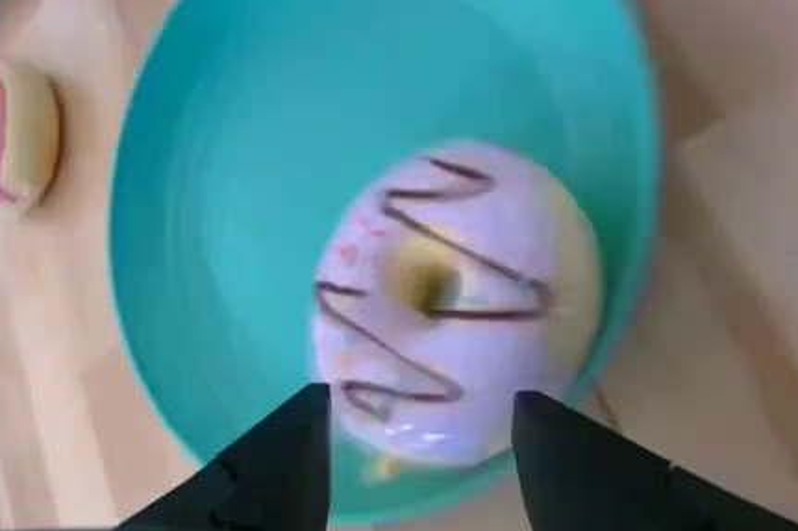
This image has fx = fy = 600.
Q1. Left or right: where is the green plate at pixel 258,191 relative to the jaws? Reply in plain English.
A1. Left, that's it.

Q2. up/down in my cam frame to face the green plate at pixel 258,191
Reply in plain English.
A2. Up, as the camera sees it.

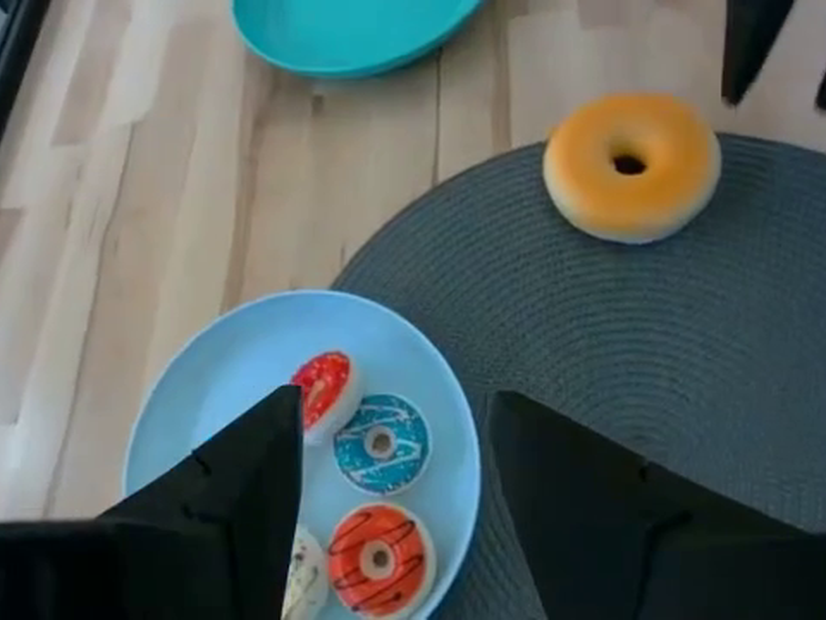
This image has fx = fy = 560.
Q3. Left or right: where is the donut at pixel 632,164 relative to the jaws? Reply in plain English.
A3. Right, that's it.

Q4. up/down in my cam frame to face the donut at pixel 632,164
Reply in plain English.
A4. Up, as the camera sees it.

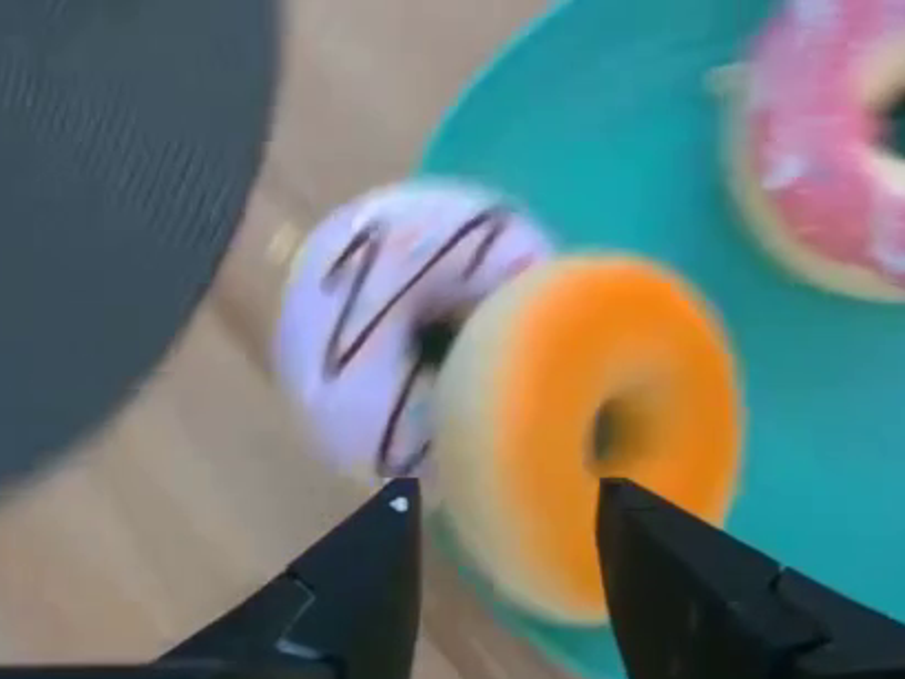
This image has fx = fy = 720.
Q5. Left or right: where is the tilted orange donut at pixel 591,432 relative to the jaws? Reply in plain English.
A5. Right, that's it.

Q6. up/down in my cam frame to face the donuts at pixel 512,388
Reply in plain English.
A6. Up, as the camera sees it.

